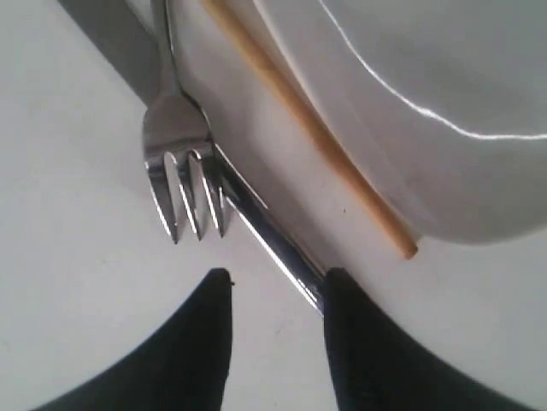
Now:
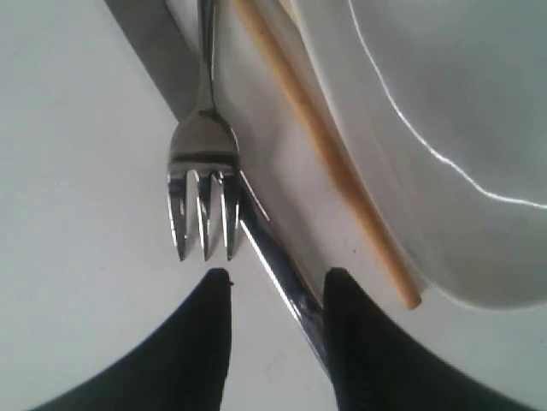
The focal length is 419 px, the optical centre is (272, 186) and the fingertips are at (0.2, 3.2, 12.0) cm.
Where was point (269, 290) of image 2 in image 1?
[267, 262]
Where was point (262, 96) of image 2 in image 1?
[227, 68]
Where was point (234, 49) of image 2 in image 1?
[191, 23]
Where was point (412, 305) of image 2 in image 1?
[408, 254]
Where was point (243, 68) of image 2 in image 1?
[204, 42]
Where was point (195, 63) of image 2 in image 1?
[154, 46]
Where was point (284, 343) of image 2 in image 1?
[290, 313]
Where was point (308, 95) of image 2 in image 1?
[274, 62]
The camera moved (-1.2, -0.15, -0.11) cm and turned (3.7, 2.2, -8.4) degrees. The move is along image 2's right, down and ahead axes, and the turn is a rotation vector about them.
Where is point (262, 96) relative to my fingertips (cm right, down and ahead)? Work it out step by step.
In image 1: (227, 68)
Lens distortion: small
Without the rotation = (227, 68) rotated by (-3.7, -2.2, 8.4) degrees = (227, 90)
Shift in x = 227 - 262 = -35 px
Pixels from centre = 227 - 272 = -45 px
Depth = (focal length × move right - pixels from centre × move ahead) / shift = (419 × (-1.2) - (-45) × (-0.11)) / (-35) = (-502.8 - 4.95) / (-35) = -507.75 / (-35) = 14.5 cm
Right of the camera = (x - centre x) × depth / focal length = (262 - 272) × 14.5 / 419 = -0.3 cm
Down from the camera = (y - centre y) × depth / focal length = (96 - 186) × 14.5 / 419 = -3.1 cm
Offset = (right, down, depth) - fingertips = (-0.3, -3.1, 14.5) - (0.2, 3.2, 12.0) = (-0.5, -6.3, 2.5) cm
Between the fingers? no
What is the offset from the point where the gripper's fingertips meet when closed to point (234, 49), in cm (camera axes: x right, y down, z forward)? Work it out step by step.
In image 1: (191, 23)
Lens distortion: small
Without the rotation = (191, 23) rotated by (-3.7, -2.2, 8.4) degrees = (199, 41)
Shift in x = 199 - 234 = -35 px
Pixels from centre = 199 - 272 = -73 px
Depth = (focal length × move right - pixels from centre × move ahead) / shift = (419 × (-1.2) - (-73) × (-0.11)) / (-35) = (-502.8 - 8.03) / (-35) = -510.83 / (-35) = 14.6 cm
Right of the camera = (x - centre x) × depth / focal length = (234 - 272) × 14.6 / 419 = -1.3 cm
Down from the camera = (y - centre y) × depth / focal length = (49 - 186) × 14.6 / 419 = -4.8 cm
Offset = (right, down, depth) - fingertips = (-1.3, -4.8, 14.6) - (0.2, 3.2, 12.0) = (-1.5, -8.0, 2.6) cm
Between the fingers? no
